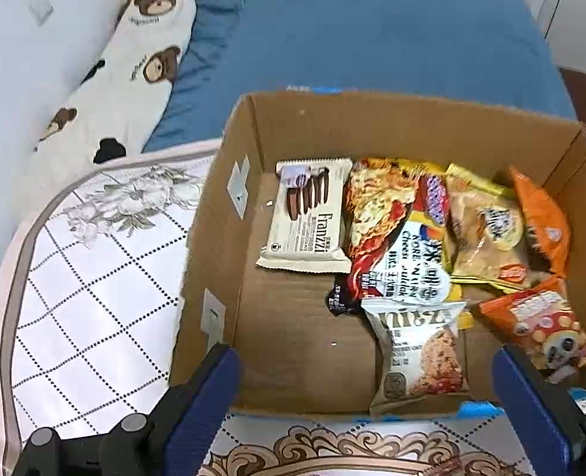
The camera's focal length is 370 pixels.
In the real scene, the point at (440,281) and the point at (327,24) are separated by 100.2cm, point to point.
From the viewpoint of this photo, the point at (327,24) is 99.6cm away.
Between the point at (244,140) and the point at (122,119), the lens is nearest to the point at (244,140).
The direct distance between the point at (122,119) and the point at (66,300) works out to 73.1cm.
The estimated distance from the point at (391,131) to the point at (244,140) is 13.3cm.
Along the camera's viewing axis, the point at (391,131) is 31.6cm out.
